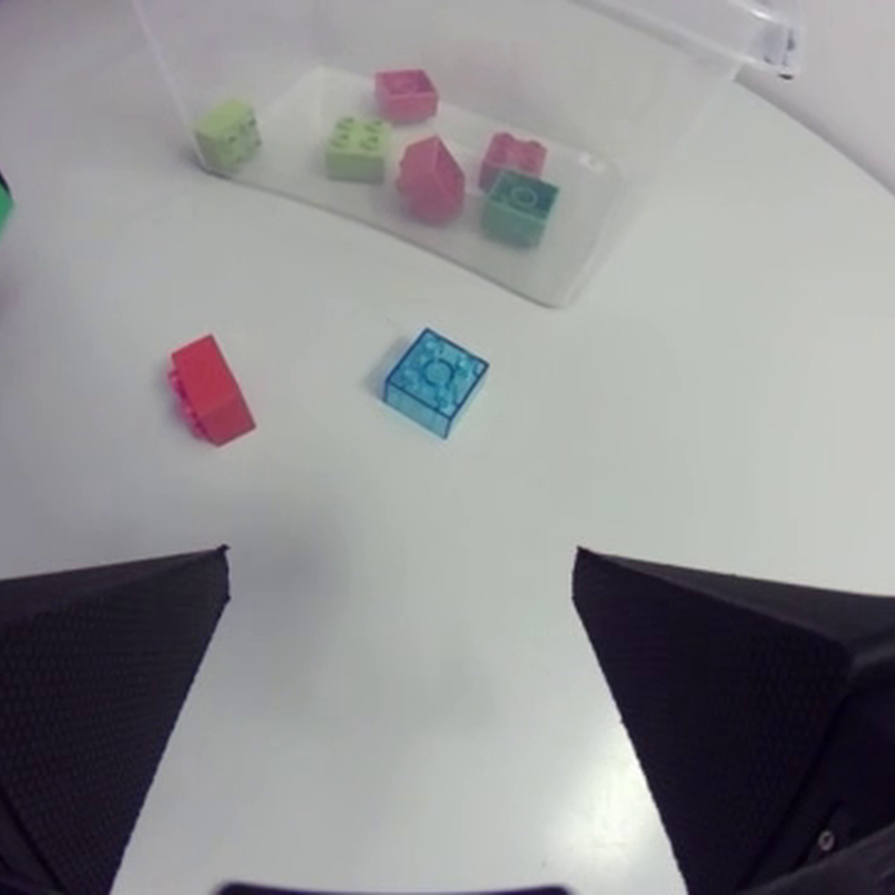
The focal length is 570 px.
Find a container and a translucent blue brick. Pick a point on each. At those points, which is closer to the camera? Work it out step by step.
Container: pixel (321, 85), depth: about 20.1 cm
Translucent blue brick: pixel (438, 374), depth: about 22.6 cm
Depths: 20.1 < 22.6
Closer to the camera: container
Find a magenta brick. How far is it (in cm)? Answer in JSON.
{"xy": [426, 175], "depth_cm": 22.5}
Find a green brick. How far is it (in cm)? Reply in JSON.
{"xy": [361, 137], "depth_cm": 22.1}
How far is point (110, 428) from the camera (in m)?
0.227
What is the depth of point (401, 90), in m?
0.187
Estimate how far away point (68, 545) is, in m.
0.204
